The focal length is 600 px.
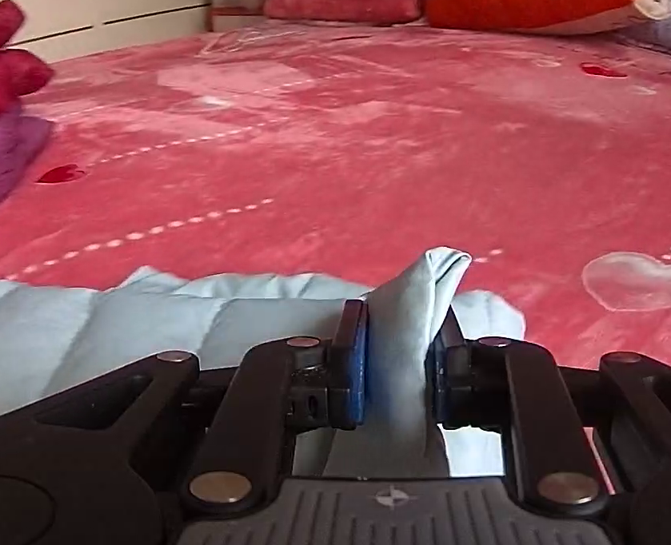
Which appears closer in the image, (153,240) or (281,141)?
(153,240)

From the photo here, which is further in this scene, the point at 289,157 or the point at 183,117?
the point at 183,117

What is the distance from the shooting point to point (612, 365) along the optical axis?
88mm

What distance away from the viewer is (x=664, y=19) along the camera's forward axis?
900 mm

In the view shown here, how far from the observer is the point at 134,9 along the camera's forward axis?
232.8cm

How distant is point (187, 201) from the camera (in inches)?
18.69

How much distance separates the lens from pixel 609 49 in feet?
3.136

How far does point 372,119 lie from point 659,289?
0.410m

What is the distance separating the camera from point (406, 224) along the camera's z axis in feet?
1.370

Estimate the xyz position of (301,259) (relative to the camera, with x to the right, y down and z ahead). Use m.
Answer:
(-0.021, -0.008, 0.384)

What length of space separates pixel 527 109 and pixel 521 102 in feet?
0.106

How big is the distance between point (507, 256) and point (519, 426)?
12.02 inches

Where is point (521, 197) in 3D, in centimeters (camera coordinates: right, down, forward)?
(14.1, -5.6, 44.2)

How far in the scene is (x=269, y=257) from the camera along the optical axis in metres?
0.387

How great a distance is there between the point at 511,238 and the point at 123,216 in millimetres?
294

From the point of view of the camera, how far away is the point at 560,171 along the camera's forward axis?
1.578ft

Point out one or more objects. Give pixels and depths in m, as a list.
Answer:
- light blue jacket (422, 296): 0.134 m

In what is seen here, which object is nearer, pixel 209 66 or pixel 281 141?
pixel 281 141
